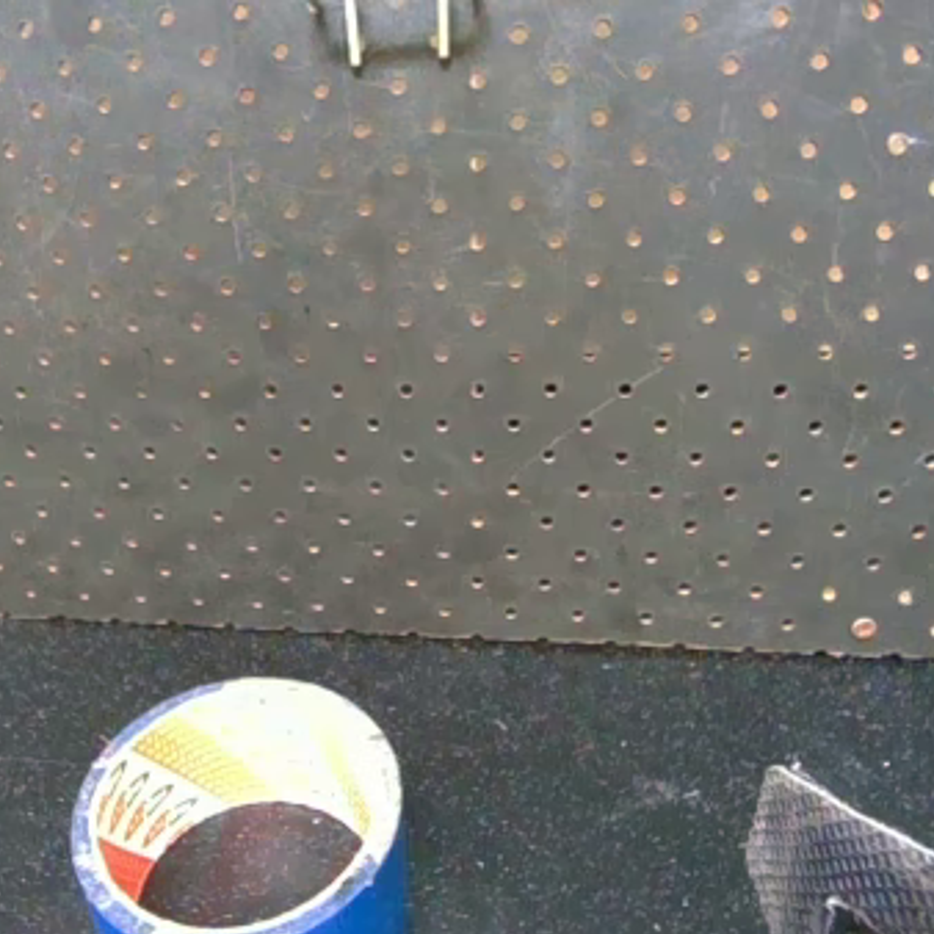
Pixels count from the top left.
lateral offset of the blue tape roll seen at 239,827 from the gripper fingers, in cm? Just about 4 cm left.
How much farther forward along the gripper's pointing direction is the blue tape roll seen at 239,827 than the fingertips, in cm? Looks like 13 cm.
